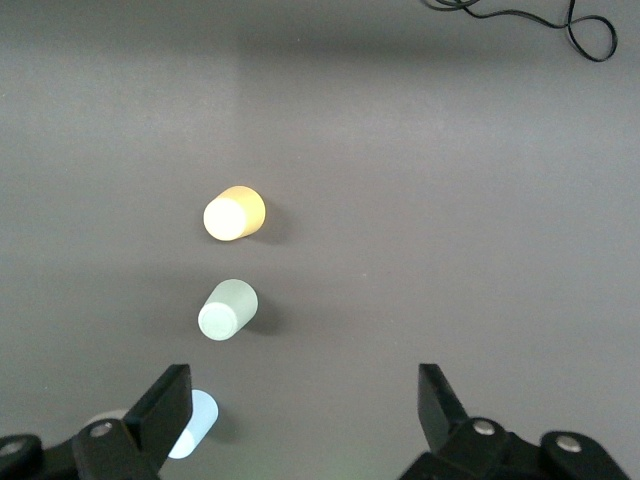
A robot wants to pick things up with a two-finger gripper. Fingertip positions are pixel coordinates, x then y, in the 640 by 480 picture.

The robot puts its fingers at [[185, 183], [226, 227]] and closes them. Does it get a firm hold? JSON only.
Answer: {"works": false, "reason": "finger_hits_object"}

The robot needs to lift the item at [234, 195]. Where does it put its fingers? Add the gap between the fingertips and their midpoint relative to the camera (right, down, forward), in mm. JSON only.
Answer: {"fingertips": [[223, 188], [246, 242]], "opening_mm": 80, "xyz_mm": [-120, -36, 532]}

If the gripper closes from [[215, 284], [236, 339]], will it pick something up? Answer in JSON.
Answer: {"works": true}

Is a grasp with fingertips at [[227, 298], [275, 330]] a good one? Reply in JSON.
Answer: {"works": false, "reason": "finger_hits_object"}

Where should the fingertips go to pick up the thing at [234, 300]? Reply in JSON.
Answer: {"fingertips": [[204, 293], [249, 329]]}

